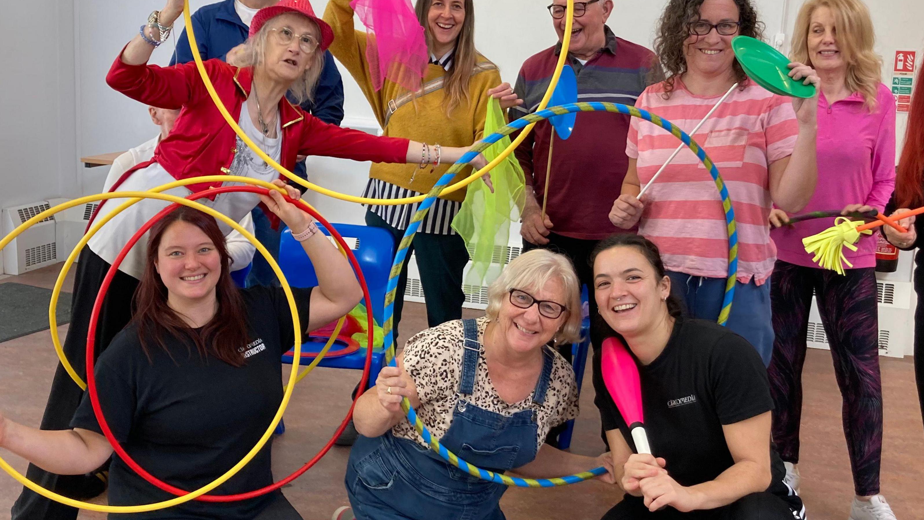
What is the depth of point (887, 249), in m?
5.312
